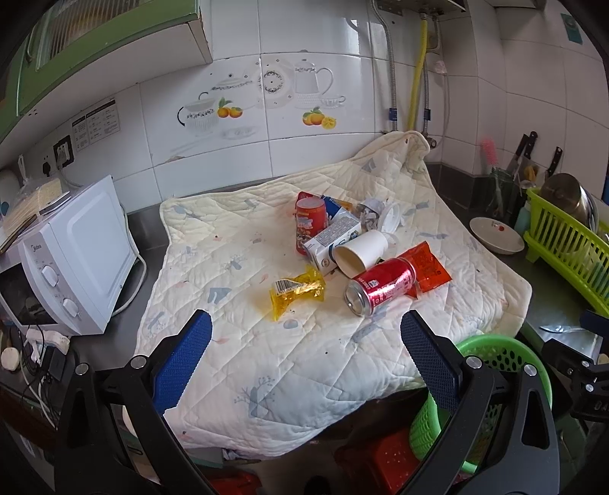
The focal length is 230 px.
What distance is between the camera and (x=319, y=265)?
42.2 cm

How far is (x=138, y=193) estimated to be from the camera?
20.76 inches

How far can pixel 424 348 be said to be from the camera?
0.272 feet

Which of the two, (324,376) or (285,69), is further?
(285,69)

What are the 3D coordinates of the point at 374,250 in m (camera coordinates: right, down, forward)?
(0.119, 0.008, 0.398)

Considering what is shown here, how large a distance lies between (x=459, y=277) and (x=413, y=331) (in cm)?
40.3

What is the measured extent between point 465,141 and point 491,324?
63.0 centimetres

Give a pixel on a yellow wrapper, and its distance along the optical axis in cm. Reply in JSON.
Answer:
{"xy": [298, 291], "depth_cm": 35.7}

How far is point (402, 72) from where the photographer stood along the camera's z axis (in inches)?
21.53

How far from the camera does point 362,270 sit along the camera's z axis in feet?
1.276

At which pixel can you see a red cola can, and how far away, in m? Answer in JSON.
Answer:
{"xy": [381, 291], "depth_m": 0.328}

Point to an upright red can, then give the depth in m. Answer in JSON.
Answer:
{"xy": [310, 225], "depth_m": 0.453}

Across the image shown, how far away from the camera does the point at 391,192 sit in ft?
2.019

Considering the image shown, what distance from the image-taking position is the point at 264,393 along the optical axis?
0.844ft

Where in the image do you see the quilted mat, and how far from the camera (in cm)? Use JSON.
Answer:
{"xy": [236, 343], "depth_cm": 32.6}

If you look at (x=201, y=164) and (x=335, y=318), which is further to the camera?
(x=201, y=164)

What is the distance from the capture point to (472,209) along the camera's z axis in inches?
26.77

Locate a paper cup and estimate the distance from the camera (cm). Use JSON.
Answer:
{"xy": [361, 253], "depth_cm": 38.0}

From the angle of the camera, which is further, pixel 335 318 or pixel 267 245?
pixel 267 245

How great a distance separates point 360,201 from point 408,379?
0.457 m

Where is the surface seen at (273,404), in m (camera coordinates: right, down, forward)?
(-0.041, 0.200, 0.246)

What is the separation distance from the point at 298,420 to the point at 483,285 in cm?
41.4

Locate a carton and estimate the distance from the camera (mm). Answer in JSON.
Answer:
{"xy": [333, 241], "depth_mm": 413}
